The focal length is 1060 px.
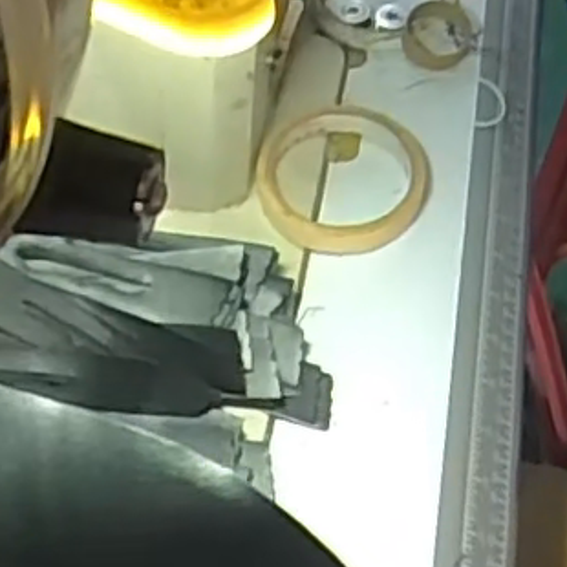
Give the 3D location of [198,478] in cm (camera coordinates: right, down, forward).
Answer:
(-2.2, 5.1, 28.6)

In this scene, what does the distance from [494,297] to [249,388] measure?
134 mm

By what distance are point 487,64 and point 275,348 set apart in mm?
227

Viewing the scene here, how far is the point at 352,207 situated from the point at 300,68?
0.365 ft

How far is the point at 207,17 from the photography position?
0.781ft

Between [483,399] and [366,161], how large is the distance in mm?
150

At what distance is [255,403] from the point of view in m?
0.490

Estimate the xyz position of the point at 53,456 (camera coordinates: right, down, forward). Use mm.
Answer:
(-60, 45, 288)

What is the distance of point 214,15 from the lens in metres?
0.238

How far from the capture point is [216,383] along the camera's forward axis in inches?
18.96

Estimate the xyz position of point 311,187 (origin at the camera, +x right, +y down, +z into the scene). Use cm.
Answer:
(1.5, -5.2, 57.1)

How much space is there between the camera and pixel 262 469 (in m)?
0.475

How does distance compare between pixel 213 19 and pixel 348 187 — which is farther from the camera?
pixel 348 187

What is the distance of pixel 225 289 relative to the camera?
484mm

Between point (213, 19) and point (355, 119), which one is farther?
point (355, 119)

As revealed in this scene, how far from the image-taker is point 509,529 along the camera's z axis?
1.576ft

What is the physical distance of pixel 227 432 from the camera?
0.478 metres

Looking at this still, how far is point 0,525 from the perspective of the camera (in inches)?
11.05

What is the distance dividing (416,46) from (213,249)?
0.672 ft

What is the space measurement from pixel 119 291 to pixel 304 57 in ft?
0.689
